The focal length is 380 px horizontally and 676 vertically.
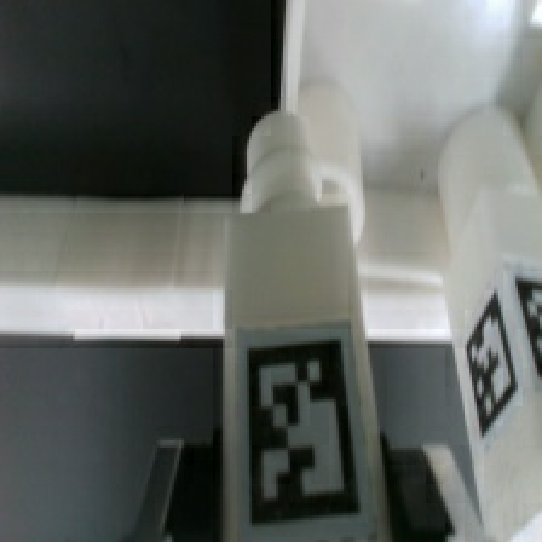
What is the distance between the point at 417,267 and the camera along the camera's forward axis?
0.162 meters

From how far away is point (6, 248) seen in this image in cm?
17.5

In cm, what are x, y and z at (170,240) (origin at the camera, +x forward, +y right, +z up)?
(17.4, -4.8, 0.7)

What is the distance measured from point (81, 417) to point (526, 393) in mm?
280

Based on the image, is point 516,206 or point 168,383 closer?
point 516,206

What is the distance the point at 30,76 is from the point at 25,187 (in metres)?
0.041

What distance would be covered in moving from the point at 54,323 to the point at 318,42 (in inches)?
5.37

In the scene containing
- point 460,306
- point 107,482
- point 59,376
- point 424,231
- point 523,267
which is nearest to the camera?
point 523,267

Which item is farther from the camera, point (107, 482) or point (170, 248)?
point (107, 482)

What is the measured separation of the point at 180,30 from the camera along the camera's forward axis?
0.472 ft

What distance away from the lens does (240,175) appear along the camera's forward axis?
0.175 meters

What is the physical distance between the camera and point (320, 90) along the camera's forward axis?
15.2 centimetres

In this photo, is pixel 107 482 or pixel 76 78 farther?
pixel 107 482

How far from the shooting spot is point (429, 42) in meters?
0.142

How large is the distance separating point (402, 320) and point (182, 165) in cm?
10.7

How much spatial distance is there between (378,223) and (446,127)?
35mm

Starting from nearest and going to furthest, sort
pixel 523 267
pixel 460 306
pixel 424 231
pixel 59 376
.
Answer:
pixel 523 267 < pixel 460 306 < pixel 424 231 < pixel 59 376

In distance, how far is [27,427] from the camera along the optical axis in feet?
0.960

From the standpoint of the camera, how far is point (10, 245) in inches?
6.91

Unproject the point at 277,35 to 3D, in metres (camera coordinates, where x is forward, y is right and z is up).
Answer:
(0.143, 0.001, 0.049)

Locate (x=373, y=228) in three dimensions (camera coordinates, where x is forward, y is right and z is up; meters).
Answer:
(0.168, 0.044, 0.009)

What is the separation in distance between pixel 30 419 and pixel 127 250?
178 mm

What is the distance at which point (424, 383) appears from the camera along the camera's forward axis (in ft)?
0.830
